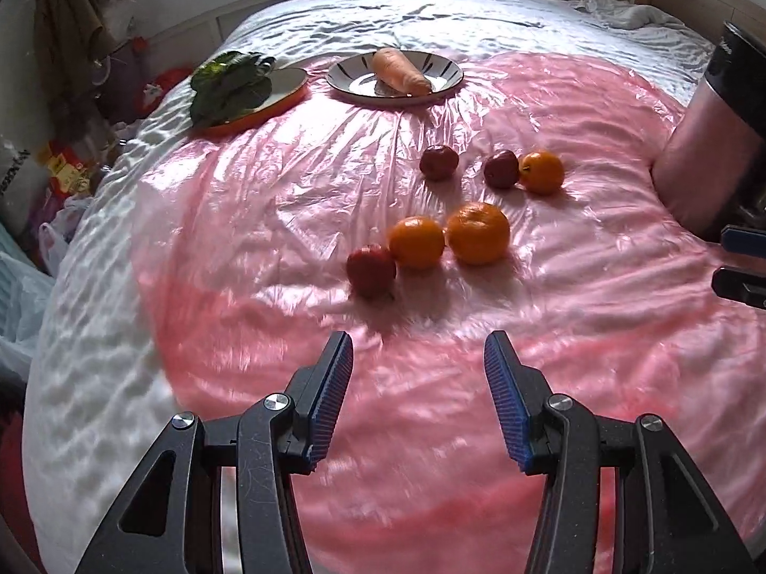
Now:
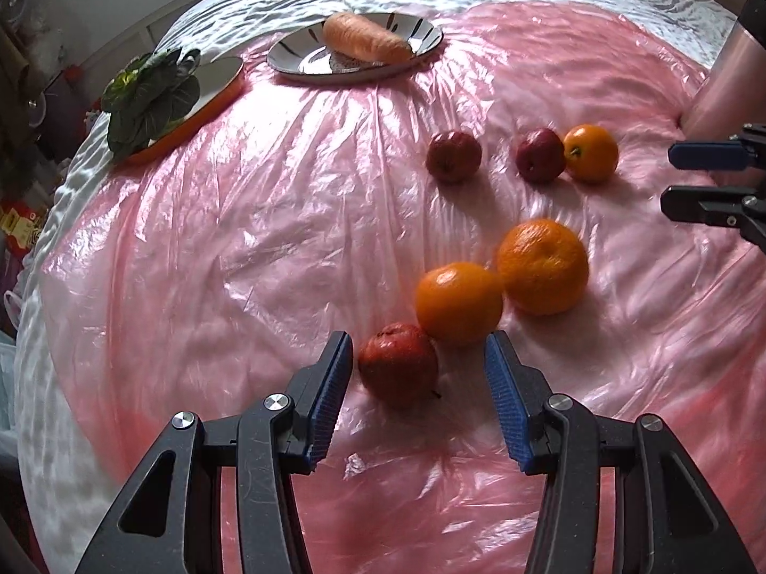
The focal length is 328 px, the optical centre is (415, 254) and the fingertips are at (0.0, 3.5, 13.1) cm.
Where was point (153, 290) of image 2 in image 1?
[222, 211]
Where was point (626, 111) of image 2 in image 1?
[591, 147]
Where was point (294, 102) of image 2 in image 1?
[342, 113]
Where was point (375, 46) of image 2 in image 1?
[405, 81]
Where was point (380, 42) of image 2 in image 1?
[409, 79]
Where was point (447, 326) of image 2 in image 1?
[405, 252]
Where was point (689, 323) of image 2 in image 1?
[593, 292]
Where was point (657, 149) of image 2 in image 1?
[611, 178]
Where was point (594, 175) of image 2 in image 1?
[541, 188]
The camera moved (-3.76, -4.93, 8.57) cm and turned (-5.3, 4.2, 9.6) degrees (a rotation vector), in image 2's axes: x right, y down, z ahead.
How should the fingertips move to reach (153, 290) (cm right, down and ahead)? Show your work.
Same point in image 1: (222, 211)
Lens distortion: too large to triangulate
Depth ≈ 13.9 cm
Right of the camera ≈ -14.7 cm
Down from the camera ≈ 2.0 cm
From the fingertips = (right, down, depth) - fingertips = (-14.7, 2.0, 13.9) - (0.0, 3.5, 13.1) = (-14.7, -1.5, 0.8) cm
Between the fingers? no
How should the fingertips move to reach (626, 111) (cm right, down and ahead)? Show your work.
Same point in image 1: (591, 147)
Lens distortion: too large to triangulate
Depth ≈ 22.6 cm
Right of the camera ≈ 18.7 cm
Down from the camera ≈ -12.8 cm
From the fingertips = (right, down, depth) - fingertips = (18.7, -12.8, 22.6) - (0.0, 3.5, 13.1) = (18.7, -16.3, 9.5) cm
Between the fingers? no
